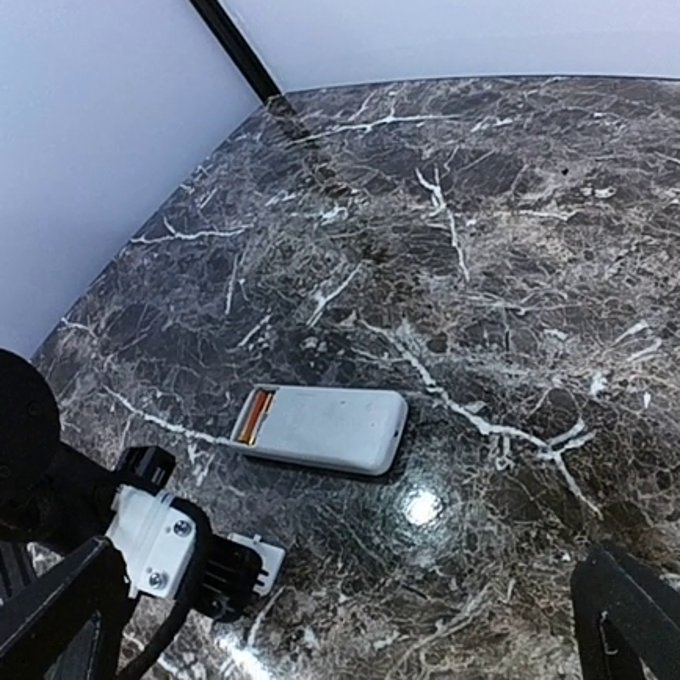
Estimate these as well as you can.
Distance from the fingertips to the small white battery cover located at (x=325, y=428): 24.7 cm.
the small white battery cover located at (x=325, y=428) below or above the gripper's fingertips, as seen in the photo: Above.
